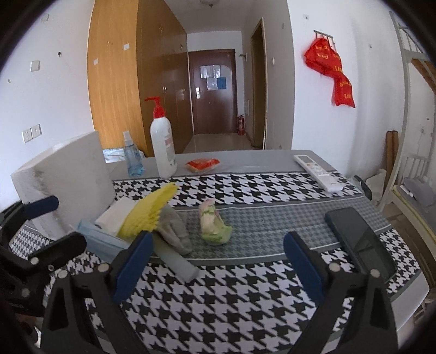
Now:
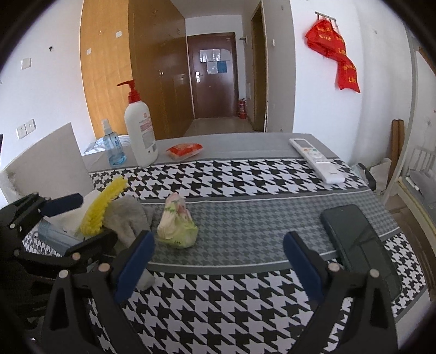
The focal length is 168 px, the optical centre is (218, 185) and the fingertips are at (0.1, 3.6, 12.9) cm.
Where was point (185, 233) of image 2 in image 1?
[223, 231]
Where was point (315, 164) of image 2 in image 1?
[318, 176]
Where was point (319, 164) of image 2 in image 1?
[321, 176]
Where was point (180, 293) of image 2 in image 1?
[222, 281]
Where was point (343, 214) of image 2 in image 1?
[343, 215]
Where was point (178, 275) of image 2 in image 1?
[218, 267]
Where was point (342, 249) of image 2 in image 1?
[345, 240]
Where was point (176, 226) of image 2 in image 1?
[215, 226]
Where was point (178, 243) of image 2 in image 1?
[221, 238]
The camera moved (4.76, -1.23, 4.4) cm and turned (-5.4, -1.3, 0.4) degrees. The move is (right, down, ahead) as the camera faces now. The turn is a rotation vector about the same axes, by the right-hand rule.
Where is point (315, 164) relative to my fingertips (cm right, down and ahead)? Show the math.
Match in image 1: (318, 176)
Lens distortion: too large to triangulate
Depth ≈ 28.1 cm
Right of the camera ≈ 18.8 cm
Down from the camera ≈ -4.0 cm
From the fingertips = (right, down, depth) - fingertips = (18.8, -4.0, 28.1) - (0.1, 3.6, 12.9) = (18.7, -7.6, 15.2) cm
If I closed now, would that point be between the fingertips? no
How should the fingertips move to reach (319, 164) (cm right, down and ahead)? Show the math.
Match in image 1: (321, 176)
Lens distortion: too large to triangulate
Depth ≈ 28.0 cm
Right of the camera ≈ 19.7 cm
Down from the camera ≈ -4.1 cm
From the fingertips = (right, down, depth) - fingertips = (19.7, -4.1, 28.0) - (0.1, 3.6, 12.9) = (19.6, -7.7, 15.1) cm
If I closed now, would that point be between the fingertips? no
